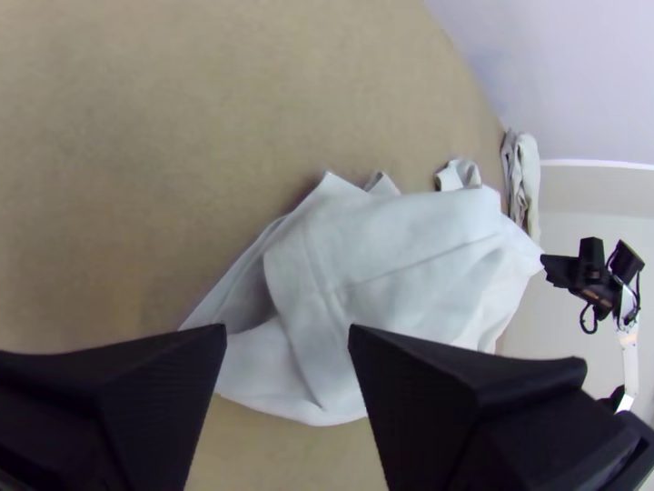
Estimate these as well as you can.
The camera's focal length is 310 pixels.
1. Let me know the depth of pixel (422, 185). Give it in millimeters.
~311 millimeters
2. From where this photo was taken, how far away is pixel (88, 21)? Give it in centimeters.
~8.5 centimeters
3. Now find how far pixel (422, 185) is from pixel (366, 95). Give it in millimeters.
~117 millimeters
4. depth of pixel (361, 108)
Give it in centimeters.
~23.1 centimeters
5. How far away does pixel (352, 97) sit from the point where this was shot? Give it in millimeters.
~223 millimeters
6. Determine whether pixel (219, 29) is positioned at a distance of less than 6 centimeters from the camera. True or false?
false
